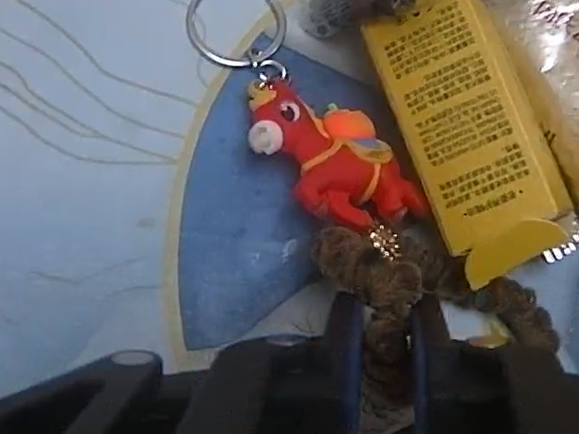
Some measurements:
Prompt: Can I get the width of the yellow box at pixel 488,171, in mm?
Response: roughly 34 millimetres

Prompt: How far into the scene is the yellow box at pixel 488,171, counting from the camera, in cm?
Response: Close to 17.8 centimetres.

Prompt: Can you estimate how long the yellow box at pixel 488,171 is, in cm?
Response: About 7.3 centimetres, I think.

